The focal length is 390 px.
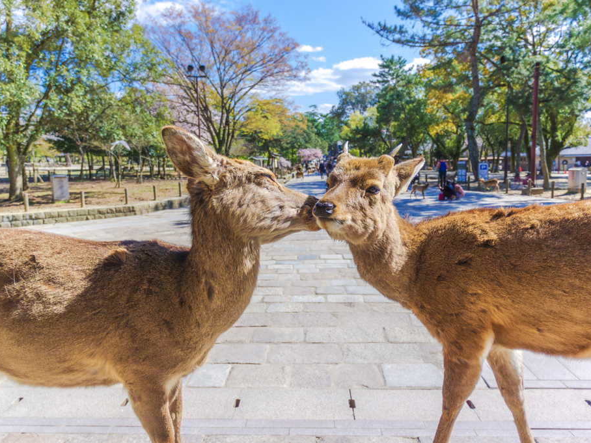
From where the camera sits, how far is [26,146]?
1721cm

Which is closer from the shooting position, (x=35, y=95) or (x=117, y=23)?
(x=35, y=95)

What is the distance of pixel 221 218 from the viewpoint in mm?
2265

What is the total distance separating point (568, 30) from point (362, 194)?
29380 mm

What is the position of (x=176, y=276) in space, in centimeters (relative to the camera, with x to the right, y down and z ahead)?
(-70, 33, 231)

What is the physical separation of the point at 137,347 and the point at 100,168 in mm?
44505

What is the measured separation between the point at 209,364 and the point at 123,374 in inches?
78.5

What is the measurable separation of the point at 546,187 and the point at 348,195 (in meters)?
22.8

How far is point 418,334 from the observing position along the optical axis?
4.62m

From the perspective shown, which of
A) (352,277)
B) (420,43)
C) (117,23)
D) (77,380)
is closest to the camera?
(77,380)

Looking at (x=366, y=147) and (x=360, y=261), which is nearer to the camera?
(x=360, y=261)

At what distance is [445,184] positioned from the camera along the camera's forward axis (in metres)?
18.9

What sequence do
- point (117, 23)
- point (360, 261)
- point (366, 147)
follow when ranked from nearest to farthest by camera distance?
point (360, 261) < point (117, 23) < point (366, 147)

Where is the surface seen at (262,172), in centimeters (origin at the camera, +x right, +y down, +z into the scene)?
(-20, -30, 241)

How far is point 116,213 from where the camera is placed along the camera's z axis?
53.0ft

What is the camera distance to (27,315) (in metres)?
2.05

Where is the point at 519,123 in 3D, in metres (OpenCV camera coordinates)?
(20.55, -8.98, 36.10)

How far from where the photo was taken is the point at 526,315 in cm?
225

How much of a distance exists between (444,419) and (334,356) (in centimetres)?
178

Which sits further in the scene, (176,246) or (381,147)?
(381,147)

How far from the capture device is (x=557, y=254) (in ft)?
7.10

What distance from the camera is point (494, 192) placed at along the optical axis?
2218 centimetres

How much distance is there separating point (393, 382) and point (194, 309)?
87.2 inches
